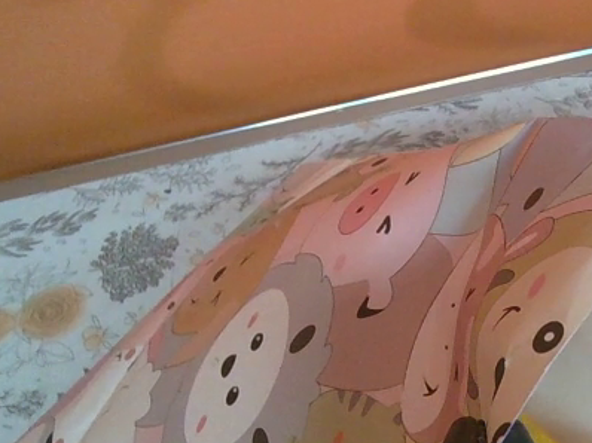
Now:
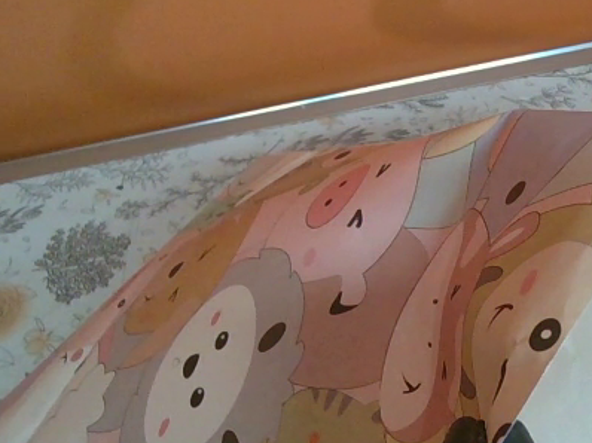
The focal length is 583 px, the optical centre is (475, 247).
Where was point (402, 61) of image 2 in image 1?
[436, 64]
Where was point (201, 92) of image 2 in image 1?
[243, 98]
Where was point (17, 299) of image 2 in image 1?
[75, 298]
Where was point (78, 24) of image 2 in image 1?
[129, 36]
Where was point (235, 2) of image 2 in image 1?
[276, 10]
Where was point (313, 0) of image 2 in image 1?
[350, 7]
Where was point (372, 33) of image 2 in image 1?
[407, 37]
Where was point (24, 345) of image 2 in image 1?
[82, 341]
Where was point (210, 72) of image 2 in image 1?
[252, 78]
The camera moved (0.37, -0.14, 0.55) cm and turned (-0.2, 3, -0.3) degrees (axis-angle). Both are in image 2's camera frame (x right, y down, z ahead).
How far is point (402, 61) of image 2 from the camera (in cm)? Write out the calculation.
In image 1: (436, 64)
Lens distortion: small
Without the rotation = (436, 64) rotated by (0.2, -3, 0.3) degrees = (406, 61)
Shift in x = 406 − 402 = 4 px, too small to triangulate
Depth by eye ≈ 50.2 cm
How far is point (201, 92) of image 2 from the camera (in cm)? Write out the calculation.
In image 1: (243, 98)
Lens distortion: small
Without the rotation = (243, 98) rotated by (0.2, -3, 0.3) degrees = (207, 91)
Shift in x = 207 − 201 = 6 px, too small to triangulate
Depth by eye ≈ 46.3 cm
